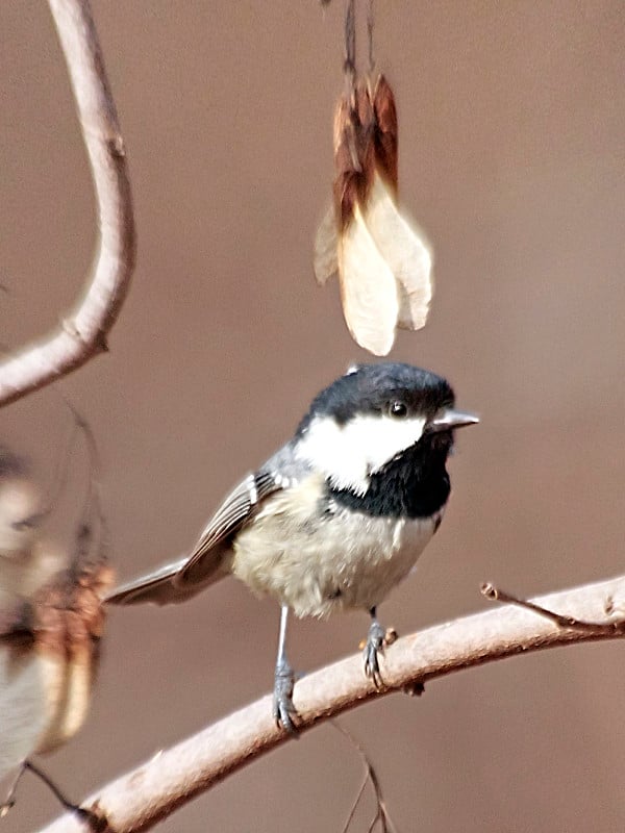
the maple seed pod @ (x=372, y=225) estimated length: 1.6 inches
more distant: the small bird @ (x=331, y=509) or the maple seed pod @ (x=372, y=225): the small bird
